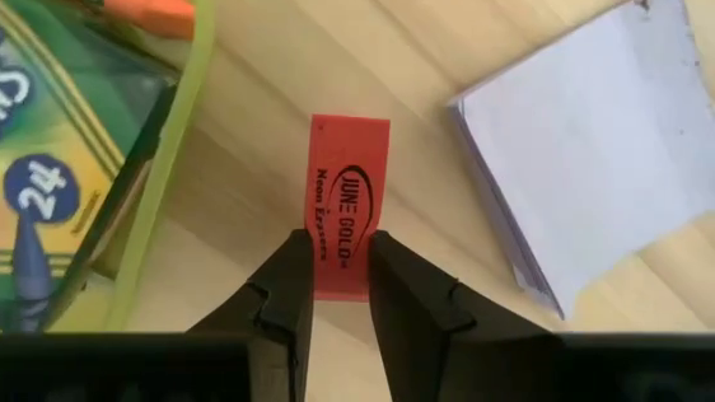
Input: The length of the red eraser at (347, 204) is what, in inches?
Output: 1.8 inches
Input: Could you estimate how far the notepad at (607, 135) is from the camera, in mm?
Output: 154 millimetres
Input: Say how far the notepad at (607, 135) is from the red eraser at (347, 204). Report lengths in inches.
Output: 4.7 inches
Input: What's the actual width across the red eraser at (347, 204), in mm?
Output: 19 millimetres
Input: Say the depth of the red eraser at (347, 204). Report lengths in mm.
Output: 100 millimetres
